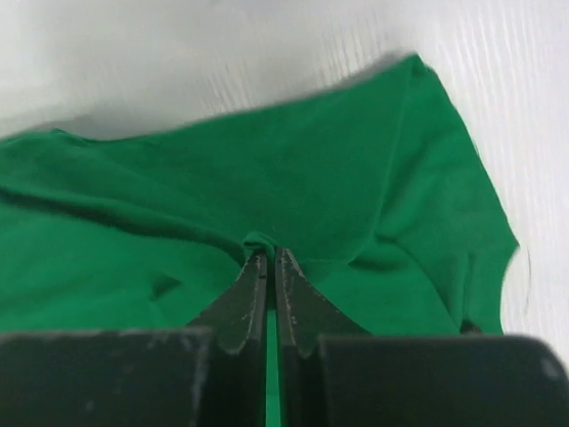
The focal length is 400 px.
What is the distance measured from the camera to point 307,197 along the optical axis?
24.7 centimetres

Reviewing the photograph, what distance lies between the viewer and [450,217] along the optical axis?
261mm

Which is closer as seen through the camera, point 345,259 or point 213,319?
point 213,319

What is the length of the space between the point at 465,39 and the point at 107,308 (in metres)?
0.291

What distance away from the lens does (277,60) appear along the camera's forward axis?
250mm

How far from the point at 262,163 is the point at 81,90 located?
128 mm

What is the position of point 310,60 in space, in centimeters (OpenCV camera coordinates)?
(1.6, -9.6, 25.0)

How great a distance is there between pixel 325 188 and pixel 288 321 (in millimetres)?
169

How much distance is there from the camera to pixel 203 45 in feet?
0.807

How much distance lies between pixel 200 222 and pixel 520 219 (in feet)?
0.733

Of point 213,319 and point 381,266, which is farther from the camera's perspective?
point 381,266

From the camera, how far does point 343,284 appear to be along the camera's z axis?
0.260 m

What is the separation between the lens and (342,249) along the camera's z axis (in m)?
0.249

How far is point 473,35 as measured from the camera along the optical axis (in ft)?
0.813

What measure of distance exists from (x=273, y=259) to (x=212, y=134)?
0.440ft

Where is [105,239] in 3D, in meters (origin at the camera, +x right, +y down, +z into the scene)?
(-0.114, 0.016, 0.250)

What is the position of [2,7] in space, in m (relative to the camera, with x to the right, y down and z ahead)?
(-0.173, -0.126, 0.236)

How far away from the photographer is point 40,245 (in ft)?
0.831

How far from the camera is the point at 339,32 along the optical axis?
0.245m

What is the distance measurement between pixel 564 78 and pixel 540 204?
84mm
